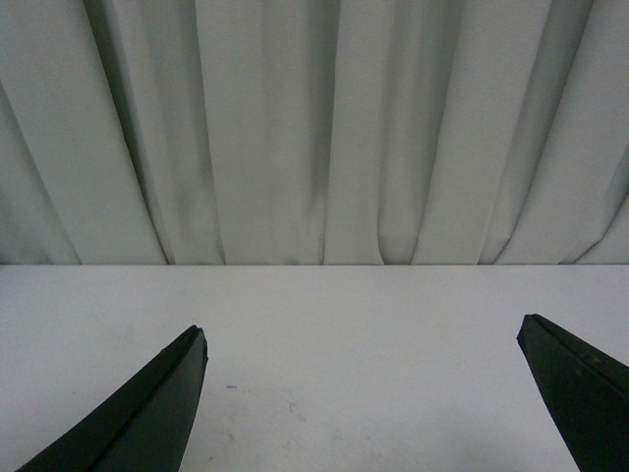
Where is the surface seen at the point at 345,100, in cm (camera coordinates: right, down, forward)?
(3.2, -14.7, 41.1)

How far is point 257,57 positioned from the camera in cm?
39.2

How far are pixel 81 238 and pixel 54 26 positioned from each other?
0.899 feet

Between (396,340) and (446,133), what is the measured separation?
0.790 feet

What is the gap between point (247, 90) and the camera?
16.17 inches

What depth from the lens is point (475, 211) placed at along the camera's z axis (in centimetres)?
49.6

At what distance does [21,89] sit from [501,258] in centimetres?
63.1

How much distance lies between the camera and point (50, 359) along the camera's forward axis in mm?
431

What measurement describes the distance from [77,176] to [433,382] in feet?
1.57

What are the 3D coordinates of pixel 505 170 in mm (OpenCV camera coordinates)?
(232, -85, 473)

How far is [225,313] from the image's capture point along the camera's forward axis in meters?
0.49

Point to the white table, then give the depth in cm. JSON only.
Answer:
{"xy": [355, 363], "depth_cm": 42.3}

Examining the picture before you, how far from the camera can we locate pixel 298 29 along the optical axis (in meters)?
0.39

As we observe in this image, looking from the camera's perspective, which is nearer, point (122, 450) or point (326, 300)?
point (122, 450)

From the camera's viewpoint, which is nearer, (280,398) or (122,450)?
(122,450)

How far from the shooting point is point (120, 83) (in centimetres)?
43.1

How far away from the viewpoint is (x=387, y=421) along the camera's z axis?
0.36m

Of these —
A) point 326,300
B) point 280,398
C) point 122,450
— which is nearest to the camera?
point 122,450
